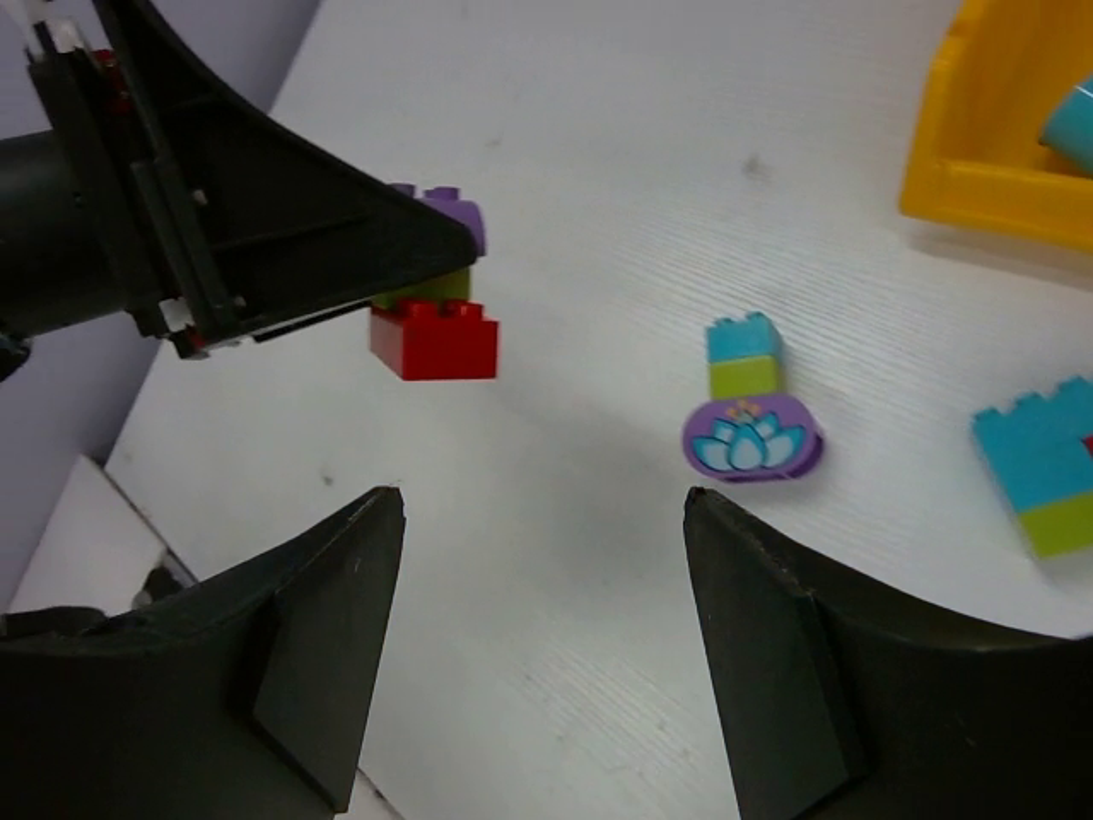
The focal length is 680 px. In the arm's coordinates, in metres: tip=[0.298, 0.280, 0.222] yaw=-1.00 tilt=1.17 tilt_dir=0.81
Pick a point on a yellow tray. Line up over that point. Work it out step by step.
Yellow tray: pixel (1011, 58)
Spot straight below the gripper: (763, 546)
Offset right in the image ~ 0.134 m
Offset up in the image ~ 0.212 m
Image right, in the arm's axes = (cos(yaw), sin(yaw)) = (cos(-1.00), sin(-1.00)) = (0.540, -0.841)
Image up, in the arm's axes = (-sin(yaw), cos(yaw)) = (0.841, 0.540)
Move = offset right * image right + offset up * image up = 0.134 * (0.540, -0.841) + 0.212 * (0.841, 0.540) = (0.251, 0.002) m
New position = tip + move = (0.298, 0.280) + (0.251, 0.002) = (0.549, 0.282) m
Distance to move = sqrt(0.251**2 + 0.002**2) = 0.251 m
Lined up to begin with (within 0.02 m)? 0.251 >= 0.02, so no
